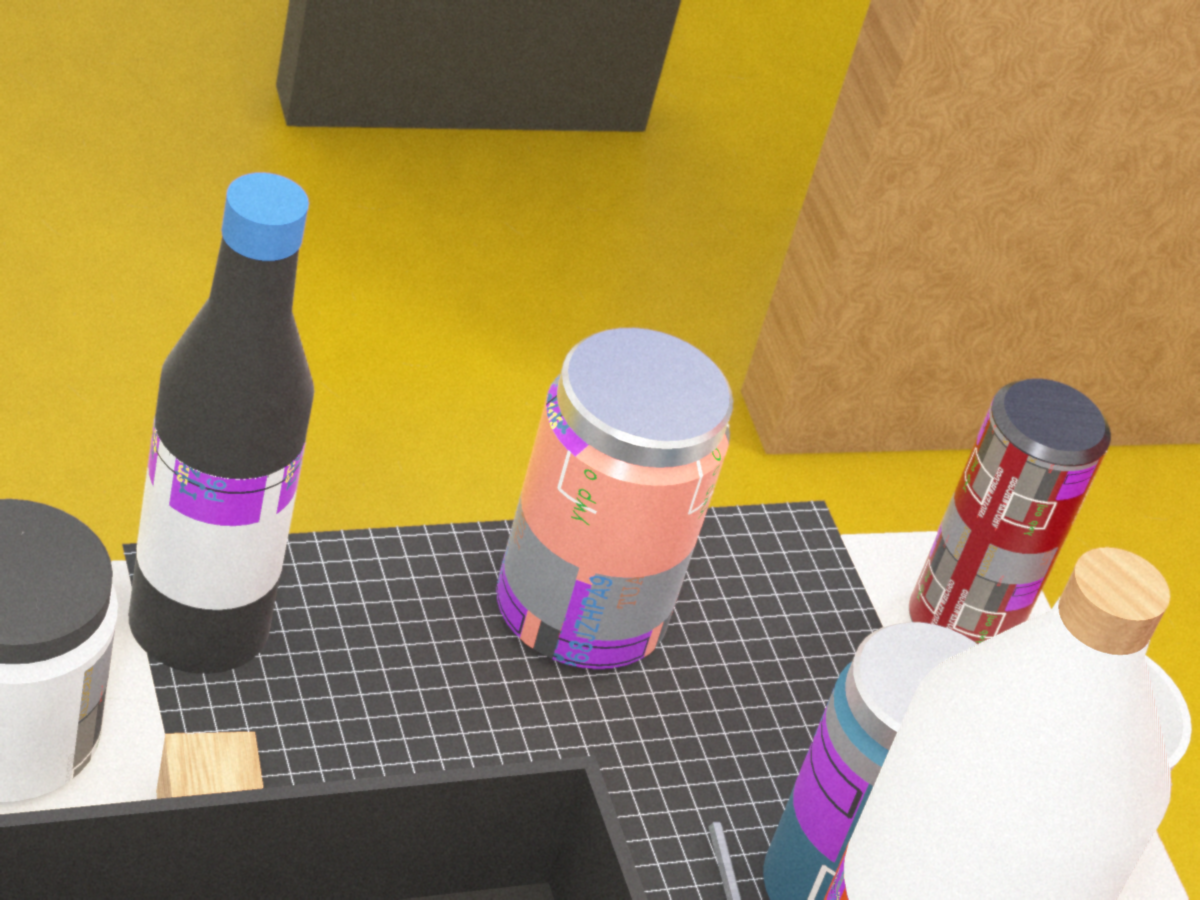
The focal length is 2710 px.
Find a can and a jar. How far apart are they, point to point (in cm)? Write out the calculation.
Can: pixel (1011, 509), depth: about 116.1 cm
Jar: pixel (614, 497), depth: about 110.0 cm
Gap across the image: about 17.1 cm
Depth gap = 116.1 - 110.0 = 6.1 cm
Distance = sqrt(gap across the image^2 + depth gap^2) = sqrt(17.1^2 + 6.1^2) = 18.2 cm
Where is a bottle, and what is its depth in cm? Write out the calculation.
Position in the image: (227, 446)
Edge pixels: (156, 410), (306, 435)
Size in pixels = sqrt((306 - 156)^2 + (435 - 410)^2) = 152 px
Actual size: about 5.9 cm
Depth = focal length * actual size / size in pixels = 2710 * 5.9 / 152 = 105.2 cm
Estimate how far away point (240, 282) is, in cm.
100.5
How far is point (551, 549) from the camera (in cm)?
113.3
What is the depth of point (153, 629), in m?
1.120
